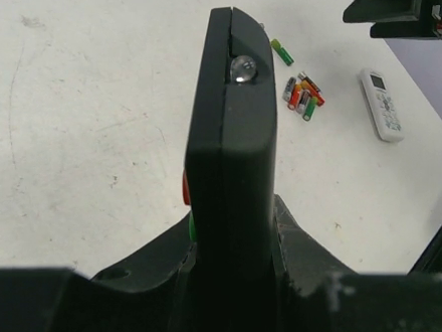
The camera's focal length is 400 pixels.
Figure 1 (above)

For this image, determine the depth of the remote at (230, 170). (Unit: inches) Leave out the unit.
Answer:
2
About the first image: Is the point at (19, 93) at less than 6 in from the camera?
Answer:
no
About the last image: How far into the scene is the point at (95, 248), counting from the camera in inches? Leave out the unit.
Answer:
13
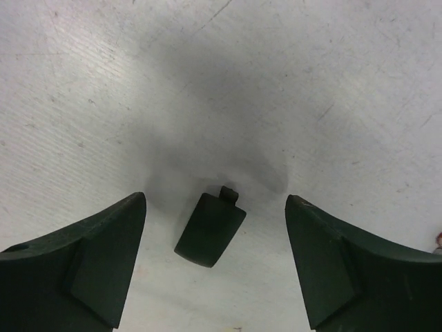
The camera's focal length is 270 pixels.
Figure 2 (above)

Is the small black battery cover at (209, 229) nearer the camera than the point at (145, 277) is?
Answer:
yes
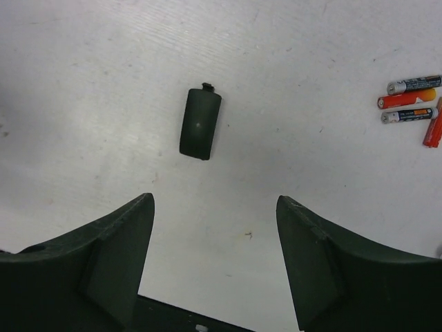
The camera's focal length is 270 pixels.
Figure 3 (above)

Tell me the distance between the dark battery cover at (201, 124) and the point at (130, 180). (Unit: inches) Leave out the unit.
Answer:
3
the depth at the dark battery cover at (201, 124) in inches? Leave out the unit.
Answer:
9
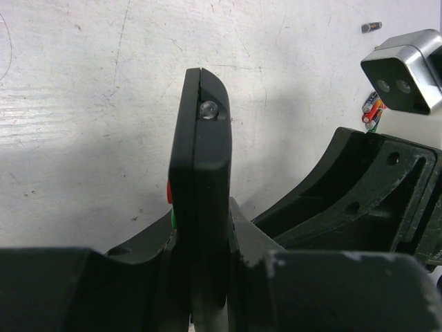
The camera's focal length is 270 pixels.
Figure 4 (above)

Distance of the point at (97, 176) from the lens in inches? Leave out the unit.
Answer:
6
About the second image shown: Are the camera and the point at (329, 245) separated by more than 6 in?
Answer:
no
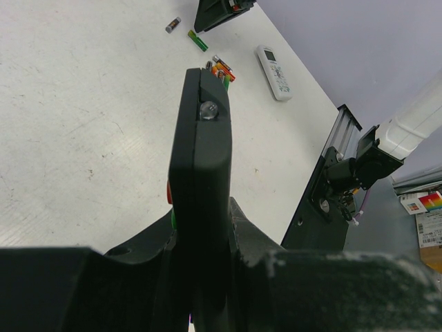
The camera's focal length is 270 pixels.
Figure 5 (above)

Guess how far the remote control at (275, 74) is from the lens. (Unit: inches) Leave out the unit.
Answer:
22
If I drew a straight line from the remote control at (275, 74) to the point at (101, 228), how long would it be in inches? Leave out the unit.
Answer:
18
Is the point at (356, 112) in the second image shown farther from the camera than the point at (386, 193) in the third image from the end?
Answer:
no
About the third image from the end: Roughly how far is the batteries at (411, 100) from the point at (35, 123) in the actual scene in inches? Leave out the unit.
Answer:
12
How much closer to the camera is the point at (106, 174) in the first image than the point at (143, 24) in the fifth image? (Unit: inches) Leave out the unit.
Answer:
3
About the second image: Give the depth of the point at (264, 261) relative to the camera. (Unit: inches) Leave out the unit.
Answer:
7
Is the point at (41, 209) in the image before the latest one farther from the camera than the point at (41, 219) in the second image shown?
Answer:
no
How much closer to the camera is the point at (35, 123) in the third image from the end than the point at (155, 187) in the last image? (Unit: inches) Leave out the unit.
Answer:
4
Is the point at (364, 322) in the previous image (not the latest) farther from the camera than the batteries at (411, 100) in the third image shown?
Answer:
no
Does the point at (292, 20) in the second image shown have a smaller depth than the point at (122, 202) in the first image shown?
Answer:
yes
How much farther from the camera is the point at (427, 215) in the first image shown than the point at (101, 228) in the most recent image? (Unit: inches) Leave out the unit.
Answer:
11
